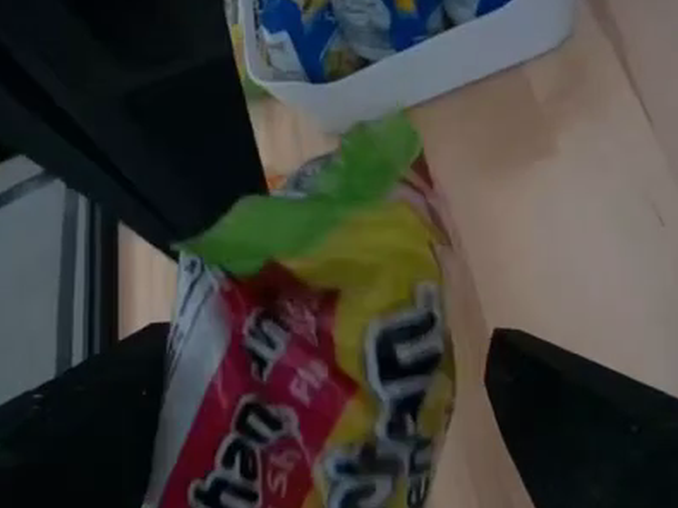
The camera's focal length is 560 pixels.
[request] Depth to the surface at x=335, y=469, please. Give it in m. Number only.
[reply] 0.090
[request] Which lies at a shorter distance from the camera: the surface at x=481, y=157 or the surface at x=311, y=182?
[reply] surface at x=311, y=182
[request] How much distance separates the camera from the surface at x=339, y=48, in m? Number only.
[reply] 0.345
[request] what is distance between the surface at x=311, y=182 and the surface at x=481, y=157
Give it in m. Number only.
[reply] 0.271
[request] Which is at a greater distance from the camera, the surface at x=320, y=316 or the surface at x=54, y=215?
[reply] surface at x=54, y=215
